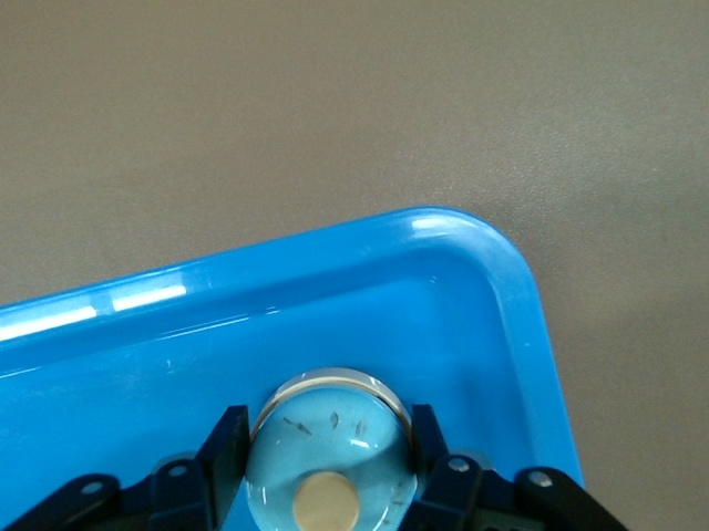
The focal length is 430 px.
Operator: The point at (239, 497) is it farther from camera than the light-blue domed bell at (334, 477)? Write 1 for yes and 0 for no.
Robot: 1
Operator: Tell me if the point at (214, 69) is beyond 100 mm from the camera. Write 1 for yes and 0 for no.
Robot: 1
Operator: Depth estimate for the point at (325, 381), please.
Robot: 155 mm
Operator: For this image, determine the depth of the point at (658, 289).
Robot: 169 mm
